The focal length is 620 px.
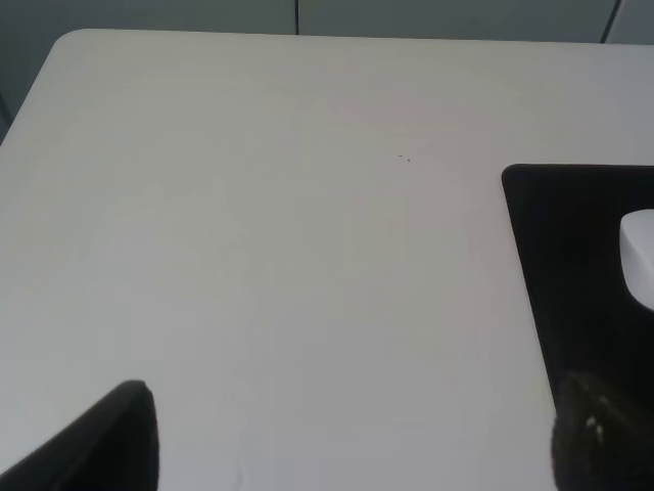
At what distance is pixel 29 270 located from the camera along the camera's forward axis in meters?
0.464

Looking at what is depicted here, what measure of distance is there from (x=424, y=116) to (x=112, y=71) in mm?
313

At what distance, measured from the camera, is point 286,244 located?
487mm

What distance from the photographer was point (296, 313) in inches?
17.59

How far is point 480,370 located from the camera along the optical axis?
422 mm

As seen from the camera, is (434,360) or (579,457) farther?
(434,360)

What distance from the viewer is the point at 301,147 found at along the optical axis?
56.1 centimetres

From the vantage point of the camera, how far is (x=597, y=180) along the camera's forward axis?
53.5 centimetres

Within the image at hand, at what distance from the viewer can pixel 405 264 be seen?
1.569ft

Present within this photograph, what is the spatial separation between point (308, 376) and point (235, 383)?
0.048 metres

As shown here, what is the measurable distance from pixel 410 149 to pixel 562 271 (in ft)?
0.570

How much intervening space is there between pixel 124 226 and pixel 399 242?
0.218m

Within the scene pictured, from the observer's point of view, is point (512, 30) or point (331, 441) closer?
point (331, 441)

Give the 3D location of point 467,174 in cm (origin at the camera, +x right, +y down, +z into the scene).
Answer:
(12.4, -6.0, 54.6)

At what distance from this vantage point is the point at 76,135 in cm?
56.2

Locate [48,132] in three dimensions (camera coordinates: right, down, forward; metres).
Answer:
(-0.249, -0.099, 0.563)

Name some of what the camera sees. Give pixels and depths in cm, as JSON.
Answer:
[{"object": "white mouse", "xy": [639, 256], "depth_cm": 45.9}]
